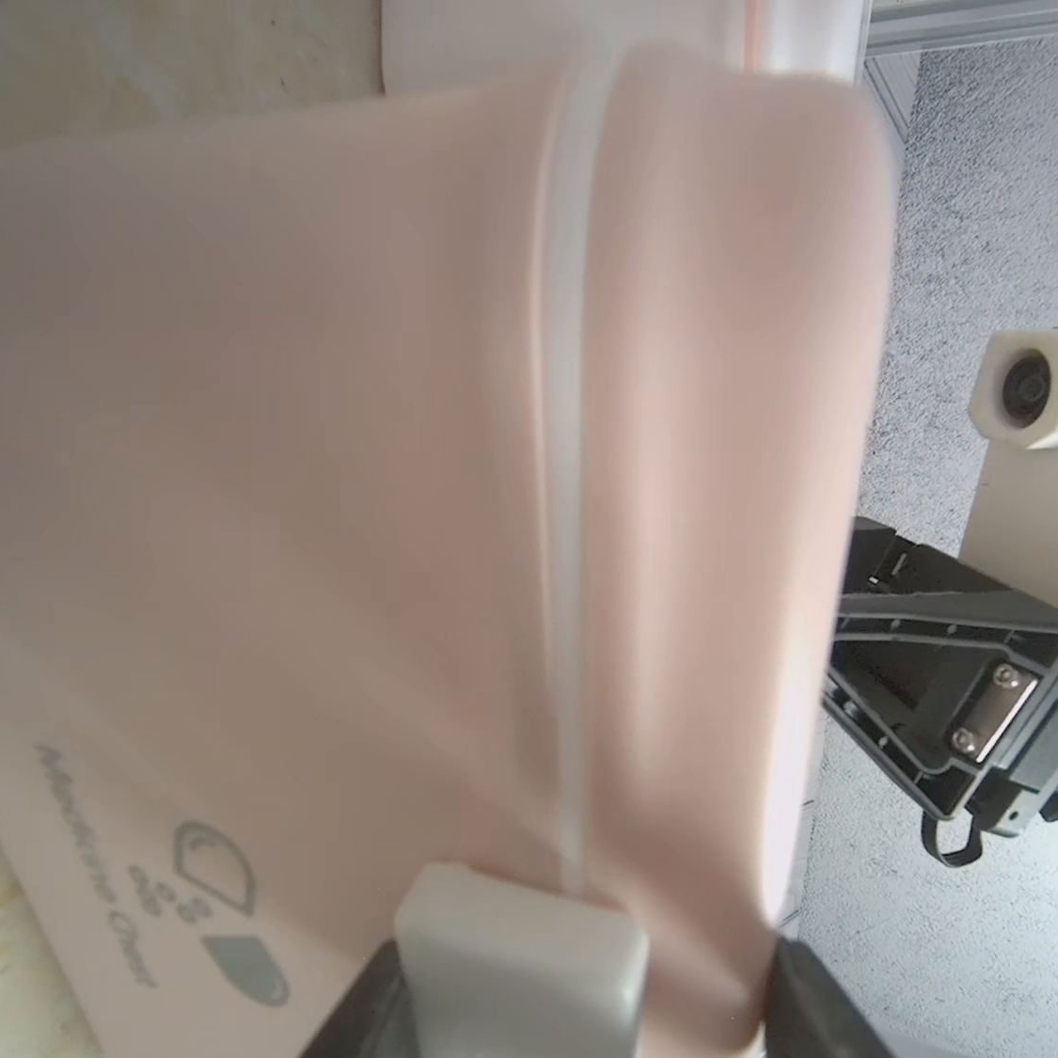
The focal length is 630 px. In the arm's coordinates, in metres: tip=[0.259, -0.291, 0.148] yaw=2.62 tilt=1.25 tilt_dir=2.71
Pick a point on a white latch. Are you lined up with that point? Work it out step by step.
White latch: pixel (529, 975)
Spot straight below the gripper: (83, 802)
Offset right in the picture ≈ -0.014 m (measured in the arm's xy plane; from this camera angle, the point appears right of the landing spot)
Offset up in the picture ≈ 0.013 m (measured in the arm's xy plane; from this camera angle, the point appears below the landing spot)
Picture right, in the arm's axes = (cos(yaw), sin(yaw)) = (cos(2.62), sin(2.62)) = (-0.867, 0.498)
Picture up, in the arm's axes = (-sin(yaw), cos(yaw)) = (-0.498, -0.867)
Move = offset right × picture right + offset up × picture up = -0.014 × (-0.867, 0.498) + 0.013 × (-0.498, -0.867) = (0.006, -0.018) m
New position = tip + move = (0.259, -0.291) + (0.006, -0.018) = (0.265, -0.309) m
Length of the move = √(0.006² + (-0.018)²) = 0.019 m
Lined up (within 0.02 m)? 0.019 < 0.02, so yes
